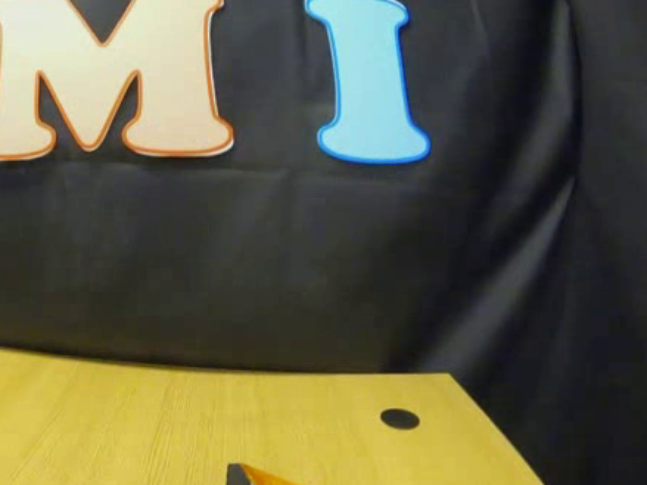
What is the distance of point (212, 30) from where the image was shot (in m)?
0.61

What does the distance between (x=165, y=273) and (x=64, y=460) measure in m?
0.31

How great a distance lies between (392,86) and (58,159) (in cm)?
50.0

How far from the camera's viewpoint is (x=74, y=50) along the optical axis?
0.54m

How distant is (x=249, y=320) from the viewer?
0.65 m

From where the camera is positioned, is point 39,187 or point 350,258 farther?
point 350,258

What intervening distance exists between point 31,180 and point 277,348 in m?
0.44

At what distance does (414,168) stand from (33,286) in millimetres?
588

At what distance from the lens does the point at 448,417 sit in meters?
0.61

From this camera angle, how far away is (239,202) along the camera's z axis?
2.035 feet

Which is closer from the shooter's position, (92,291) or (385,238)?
(92,291)

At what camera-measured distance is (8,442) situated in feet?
1.22

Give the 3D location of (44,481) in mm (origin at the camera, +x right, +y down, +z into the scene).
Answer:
(-244, 268, 337)

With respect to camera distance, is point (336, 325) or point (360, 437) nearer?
point (360, 437)

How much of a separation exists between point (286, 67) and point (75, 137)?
320 millimetres

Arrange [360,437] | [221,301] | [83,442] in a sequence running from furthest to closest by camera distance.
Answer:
[221,301]
[360,437]
[83,442]

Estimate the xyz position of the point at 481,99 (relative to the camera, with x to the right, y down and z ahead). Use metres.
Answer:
(0.282, -0.253, 0.710)

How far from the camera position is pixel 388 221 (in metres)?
0.68

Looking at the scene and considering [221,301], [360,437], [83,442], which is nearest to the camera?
[83,442]

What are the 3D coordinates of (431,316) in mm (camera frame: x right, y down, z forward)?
(179, 124, 731)

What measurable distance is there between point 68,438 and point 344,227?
0.47 metres

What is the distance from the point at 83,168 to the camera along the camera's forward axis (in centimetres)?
55.3

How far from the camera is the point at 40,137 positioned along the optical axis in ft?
1.74
